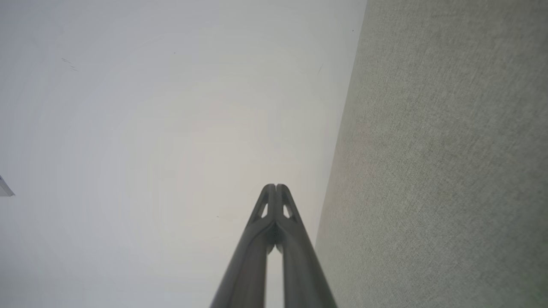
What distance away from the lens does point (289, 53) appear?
0.49m

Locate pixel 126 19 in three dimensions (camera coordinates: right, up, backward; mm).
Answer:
(-297, 272, -414)

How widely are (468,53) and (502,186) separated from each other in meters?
0.08

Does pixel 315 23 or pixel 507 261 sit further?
pixel 315 23

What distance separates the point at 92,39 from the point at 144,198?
1.323ft

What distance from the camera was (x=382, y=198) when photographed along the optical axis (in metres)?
0.22

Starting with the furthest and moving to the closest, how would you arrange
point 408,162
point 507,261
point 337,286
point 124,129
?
point 124,129
point 337,286
point 408,162
point 507,261

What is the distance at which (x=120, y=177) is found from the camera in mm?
560

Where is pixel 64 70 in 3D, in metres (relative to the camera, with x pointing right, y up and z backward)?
(-0.452, 0.181, -0.438)

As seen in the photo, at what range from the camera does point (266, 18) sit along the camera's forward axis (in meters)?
0.45

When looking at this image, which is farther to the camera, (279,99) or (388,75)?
(279,99)

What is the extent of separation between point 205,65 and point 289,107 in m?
0.22

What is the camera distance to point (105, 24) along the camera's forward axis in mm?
412

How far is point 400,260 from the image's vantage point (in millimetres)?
193

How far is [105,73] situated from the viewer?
17.80 inches

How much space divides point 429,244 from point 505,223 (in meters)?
0.06

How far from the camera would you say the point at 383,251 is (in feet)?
0.72

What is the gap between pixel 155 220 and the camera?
2.080ft

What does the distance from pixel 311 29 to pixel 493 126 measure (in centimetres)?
43.9

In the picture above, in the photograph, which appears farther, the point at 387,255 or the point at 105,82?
the point at 105,82

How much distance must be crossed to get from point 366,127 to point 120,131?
21.57 inches

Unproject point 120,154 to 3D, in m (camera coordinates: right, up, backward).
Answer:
(-0.389, 0.000, -0.533)

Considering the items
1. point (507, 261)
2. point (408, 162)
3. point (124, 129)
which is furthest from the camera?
point (124, 129)
